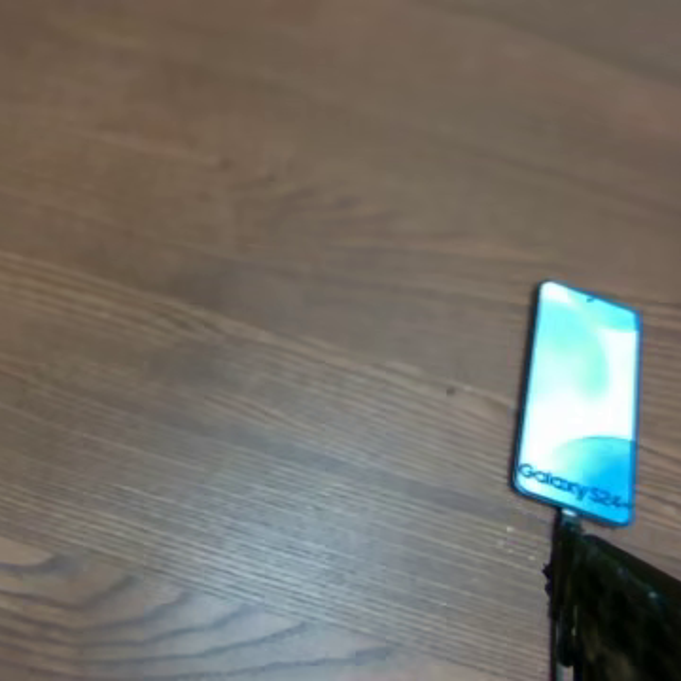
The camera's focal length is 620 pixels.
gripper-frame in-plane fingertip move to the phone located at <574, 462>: right: 19 centimeters / down: 16 centimeters
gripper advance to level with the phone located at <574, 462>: 23 centimeters
